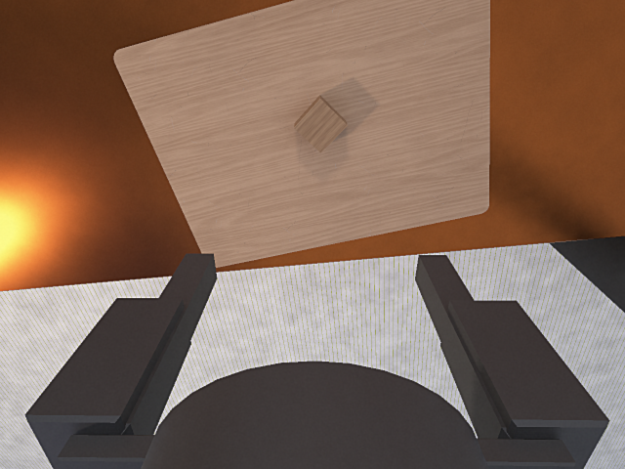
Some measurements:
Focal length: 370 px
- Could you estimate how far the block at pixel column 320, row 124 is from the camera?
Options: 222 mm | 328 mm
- 328 mm
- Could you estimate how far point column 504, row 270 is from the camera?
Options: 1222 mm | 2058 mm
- 1222 mm
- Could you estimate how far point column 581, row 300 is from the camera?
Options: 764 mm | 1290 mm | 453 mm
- 1290 mm
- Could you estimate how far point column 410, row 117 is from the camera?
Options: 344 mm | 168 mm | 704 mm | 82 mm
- 344 mm
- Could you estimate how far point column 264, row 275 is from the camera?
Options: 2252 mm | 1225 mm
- 1225 mm
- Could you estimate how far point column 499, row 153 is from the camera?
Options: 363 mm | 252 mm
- 363 mm
